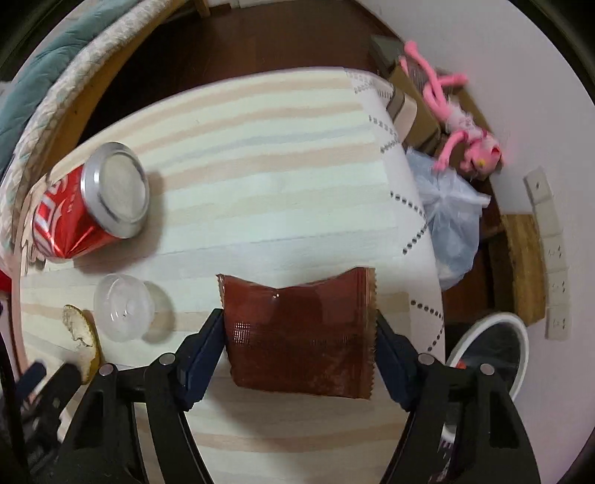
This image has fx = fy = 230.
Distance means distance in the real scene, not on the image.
* **distance from the point at [465, 136] to the point at [168, 365]:** 63.3 centimeters
* **the point at [248, 376] camera distance:** 9.2 centimeters
* **the point at [261, 339] vs the point at [168, 365] depth delta:** 2.8 centimeters
* **the point at [308, 117] vs the point at [321, 449] nearer camera:** The point at [321, 449]
* **distance from camera to the point at [359, 194]:** 12.7 centimeters
